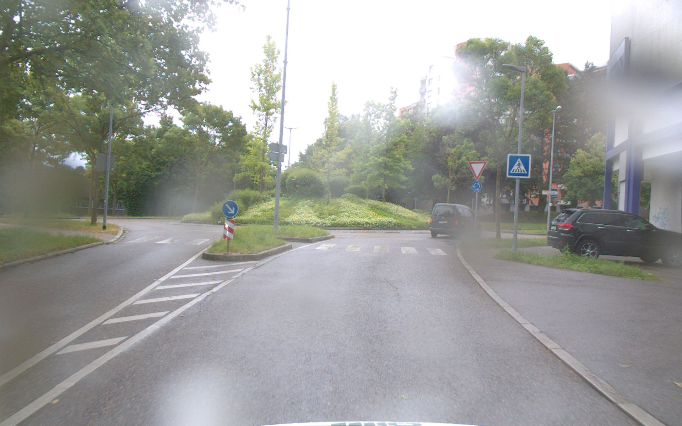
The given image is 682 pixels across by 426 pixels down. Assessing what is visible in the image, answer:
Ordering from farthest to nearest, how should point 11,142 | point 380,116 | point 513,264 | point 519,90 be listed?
point 380,116, point 519,90, point 513,264, point 11,142

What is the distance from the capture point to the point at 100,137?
27089mm

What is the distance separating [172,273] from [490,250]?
13494 millimetres

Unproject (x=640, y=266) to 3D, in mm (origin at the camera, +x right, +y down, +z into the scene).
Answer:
(9867, 1813, 19220)

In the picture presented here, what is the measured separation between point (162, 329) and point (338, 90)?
3440 centimetres

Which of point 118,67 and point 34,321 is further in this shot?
point 118,67

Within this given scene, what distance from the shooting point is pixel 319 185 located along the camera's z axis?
1623 inches

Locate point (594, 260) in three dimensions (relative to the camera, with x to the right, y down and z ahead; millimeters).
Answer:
(7934, 1546, 18391)

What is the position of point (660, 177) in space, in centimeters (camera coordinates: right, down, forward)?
(1517, -147, 2771)

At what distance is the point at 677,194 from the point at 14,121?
83.6 feet

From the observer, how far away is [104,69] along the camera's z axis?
14.6m

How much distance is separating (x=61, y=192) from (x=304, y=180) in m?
22.3

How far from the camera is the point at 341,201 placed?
1606 inches

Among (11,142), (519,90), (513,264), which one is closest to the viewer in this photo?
(11,142)

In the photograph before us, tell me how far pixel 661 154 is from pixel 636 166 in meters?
1.54

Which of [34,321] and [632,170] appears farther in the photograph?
[632,170]

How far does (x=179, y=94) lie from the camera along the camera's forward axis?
1591 cm

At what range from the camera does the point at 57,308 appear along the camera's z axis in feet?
27.4

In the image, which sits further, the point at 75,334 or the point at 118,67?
the point at 118,67

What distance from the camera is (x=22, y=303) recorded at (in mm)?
8877

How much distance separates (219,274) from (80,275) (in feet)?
9.26

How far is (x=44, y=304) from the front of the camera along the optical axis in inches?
343

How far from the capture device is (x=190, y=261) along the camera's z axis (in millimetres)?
14780
